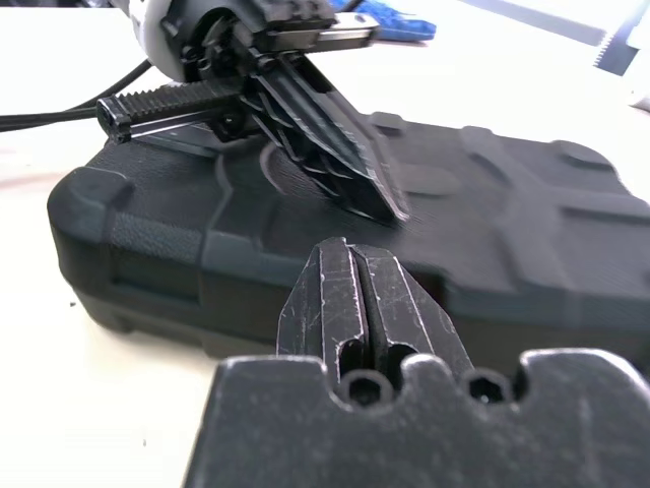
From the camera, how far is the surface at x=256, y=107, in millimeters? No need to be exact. Close to 151 mm.
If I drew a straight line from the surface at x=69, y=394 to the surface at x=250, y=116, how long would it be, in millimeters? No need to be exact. Estimated: 124 mm.
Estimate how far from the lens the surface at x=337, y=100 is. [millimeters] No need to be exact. Depth: 147 mm.
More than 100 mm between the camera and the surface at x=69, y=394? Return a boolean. true
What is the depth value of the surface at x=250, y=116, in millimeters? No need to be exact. I'd say 159 mm.
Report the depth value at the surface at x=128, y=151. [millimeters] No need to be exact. 162 mm from the camera.
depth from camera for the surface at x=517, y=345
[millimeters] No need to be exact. I'd say 133 mm.
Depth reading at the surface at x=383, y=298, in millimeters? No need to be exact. 72 mm from the camera.
